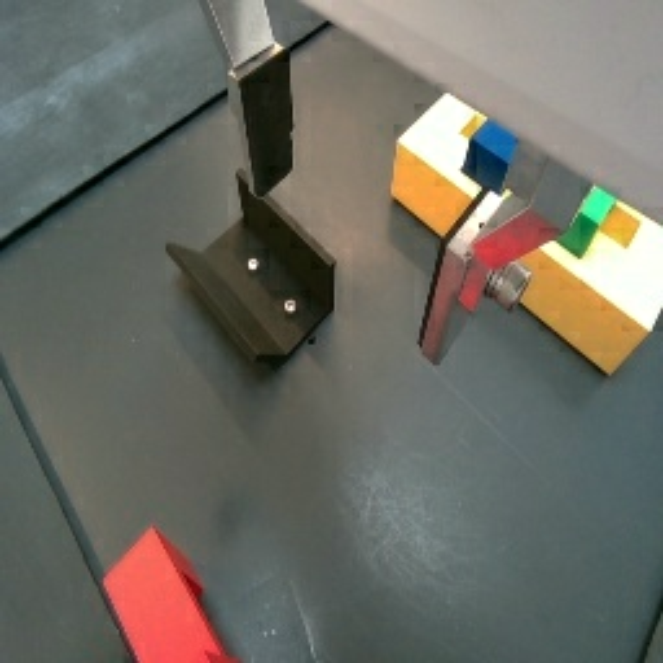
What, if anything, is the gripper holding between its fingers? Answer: The gripper is not holding anything between its fingers.
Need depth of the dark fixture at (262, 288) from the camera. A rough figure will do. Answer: 36cm
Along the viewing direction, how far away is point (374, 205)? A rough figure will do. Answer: 42cm
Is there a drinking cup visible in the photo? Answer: No, there is not.
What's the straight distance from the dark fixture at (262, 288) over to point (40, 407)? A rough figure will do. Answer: 19cm
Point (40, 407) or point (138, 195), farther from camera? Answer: Point (138, 195)
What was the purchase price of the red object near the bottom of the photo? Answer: The purchase price of the red object cannot be determined from the photo.
